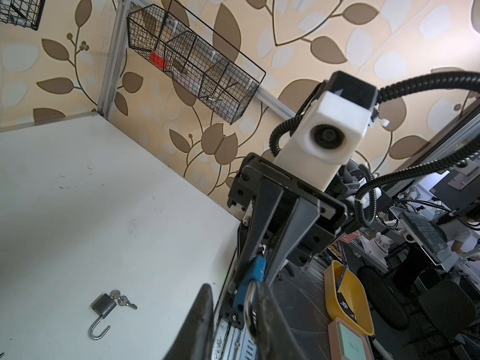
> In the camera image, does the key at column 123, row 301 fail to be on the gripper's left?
no
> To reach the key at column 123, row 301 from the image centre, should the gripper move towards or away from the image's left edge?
towards
